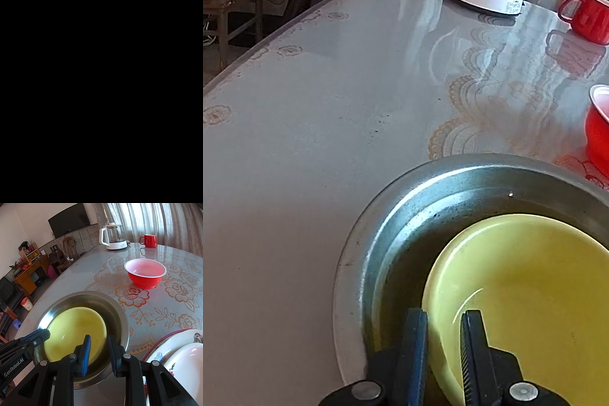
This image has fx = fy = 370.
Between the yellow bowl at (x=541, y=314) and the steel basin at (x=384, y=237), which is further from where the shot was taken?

the yellow bowl

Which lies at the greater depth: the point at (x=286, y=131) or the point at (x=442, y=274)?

the point at (x=286, y=131)

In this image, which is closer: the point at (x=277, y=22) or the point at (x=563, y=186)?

the point at (x=563, y=186)

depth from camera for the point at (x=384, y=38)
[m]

0.386 m

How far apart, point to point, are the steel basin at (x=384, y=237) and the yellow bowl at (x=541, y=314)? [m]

0.091 m

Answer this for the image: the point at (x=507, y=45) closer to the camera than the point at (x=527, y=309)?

no

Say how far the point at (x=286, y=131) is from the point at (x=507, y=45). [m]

0.341 m

